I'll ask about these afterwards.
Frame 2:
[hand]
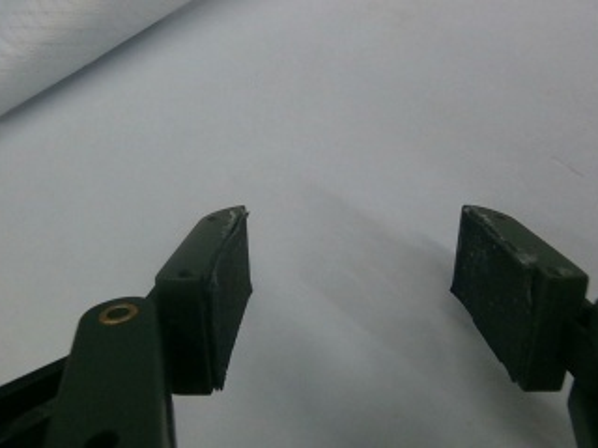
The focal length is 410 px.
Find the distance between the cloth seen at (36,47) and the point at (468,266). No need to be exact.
approx. 20 cm
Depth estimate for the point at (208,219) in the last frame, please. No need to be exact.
approx. 9 cm
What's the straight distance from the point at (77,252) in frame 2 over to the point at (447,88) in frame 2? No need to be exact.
approx. 15 cm
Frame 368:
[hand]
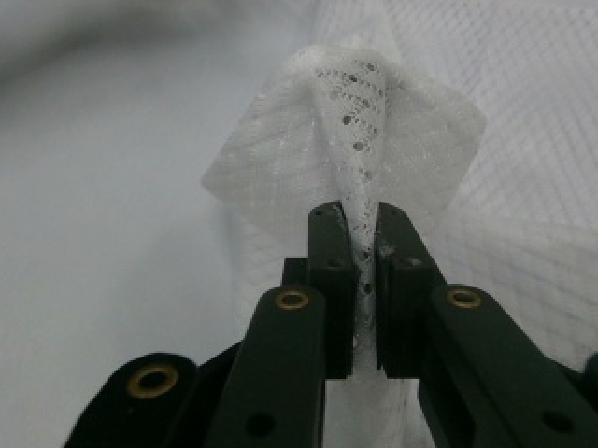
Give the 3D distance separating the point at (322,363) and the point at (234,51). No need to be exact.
approx. 23 cm
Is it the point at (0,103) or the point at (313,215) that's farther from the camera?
the point at (0,103)
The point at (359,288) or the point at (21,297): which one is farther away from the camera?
the point at (21,297)
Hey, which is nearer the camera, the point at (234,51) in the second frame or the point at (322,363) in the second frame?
the point at (322,363) in the second frame
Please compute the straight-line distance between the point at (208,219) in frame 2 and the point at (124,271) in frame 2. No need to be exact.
approx. 8 cm
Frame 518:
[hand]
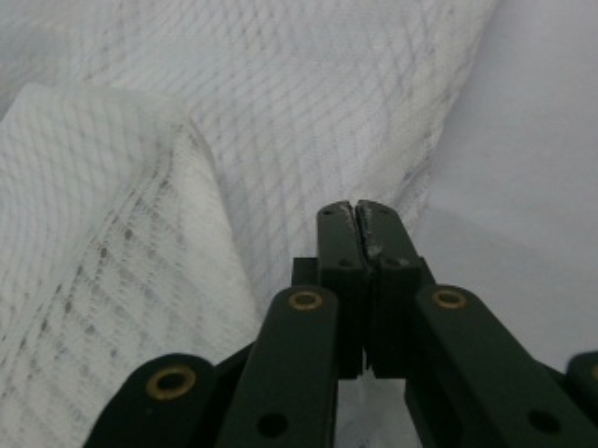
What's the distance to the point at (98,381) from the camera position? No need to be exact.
approx. 10 cm
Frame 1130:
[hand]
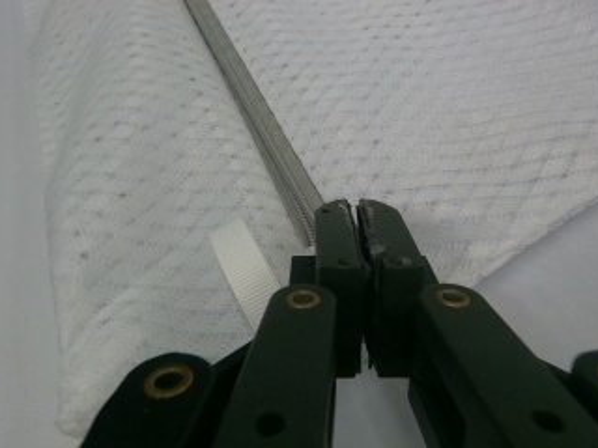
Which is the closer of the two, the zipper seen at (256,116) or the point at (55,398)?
the point at (55,398)
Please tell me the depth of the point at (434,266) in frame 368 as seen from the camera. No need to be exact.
approx. 8 cm
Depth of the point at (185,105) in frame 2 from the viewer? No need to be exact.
approx. 18 cm
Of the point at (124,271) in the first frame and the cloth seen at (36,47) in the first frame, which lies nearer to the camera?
the point at (124,271) in the first frame
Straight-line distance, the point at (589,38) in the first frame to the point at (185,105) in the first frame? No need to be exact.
approx. 16 cm
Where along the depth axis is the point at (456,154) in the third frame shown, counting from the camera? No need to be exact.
approx. 12 cm
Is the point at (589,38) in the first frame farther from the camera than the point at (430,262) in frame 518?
yes
